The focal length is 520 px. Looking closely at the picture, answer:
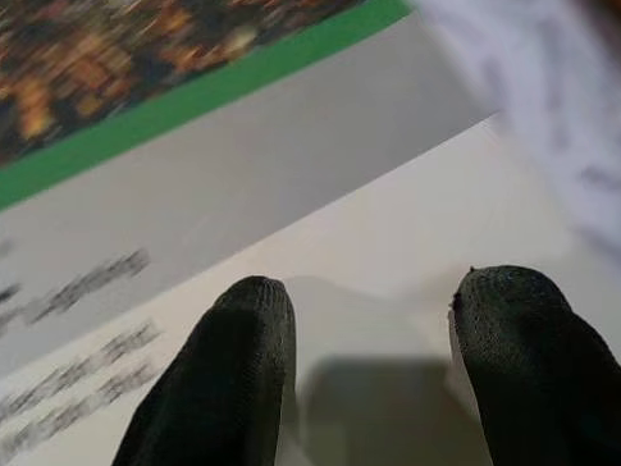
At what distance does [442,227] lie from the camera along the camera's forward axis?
110 millimetres

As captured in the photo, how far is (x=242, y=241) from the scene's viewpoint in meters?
0.11

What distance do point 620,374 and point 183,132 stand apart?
9.7 cm

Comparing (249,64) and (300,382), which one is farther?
(249,64)

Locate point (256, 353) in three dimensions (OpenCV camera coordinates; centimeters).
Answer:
(-0.9, 2.1, 8.9)

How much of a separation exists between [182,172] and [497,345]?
0.244 feet

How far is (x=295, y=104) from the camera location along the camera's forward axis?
12.1cm

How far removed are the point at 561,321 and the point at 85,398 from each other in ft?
0.29

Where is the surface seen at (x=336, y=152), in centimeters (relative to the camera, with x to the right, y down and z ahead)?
(0.6, -1.8, 11.8)

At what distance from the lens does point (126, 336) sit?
0.343 feet

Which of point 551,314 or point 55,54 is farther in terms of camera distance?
point 55,54

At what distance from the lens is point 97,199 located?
0.377ft

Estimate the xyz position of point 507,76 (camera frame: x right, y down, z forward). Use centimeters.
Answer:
(4.7, -3.8, 12.3)

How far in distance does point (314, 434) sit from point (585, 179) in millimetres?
81

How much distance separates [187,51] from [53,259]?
0.06 metres

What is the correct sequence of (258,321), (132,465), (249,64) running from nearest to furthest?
1. (132,465)
2. (258,321)
3. (249,64)

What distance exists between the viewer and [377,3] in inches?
5.07

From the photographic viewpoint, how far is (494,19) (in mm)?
127

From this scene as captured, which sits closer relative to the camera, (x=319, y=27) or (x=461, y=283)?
(x=461, y=283)

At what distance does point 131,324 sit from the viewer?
0.346 feet

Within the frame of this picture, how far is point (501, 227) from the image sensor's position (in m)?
0.11

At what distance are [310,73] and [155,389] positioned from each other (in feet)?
0.26

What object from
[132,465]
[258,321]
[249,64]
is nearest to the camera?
[132,465]
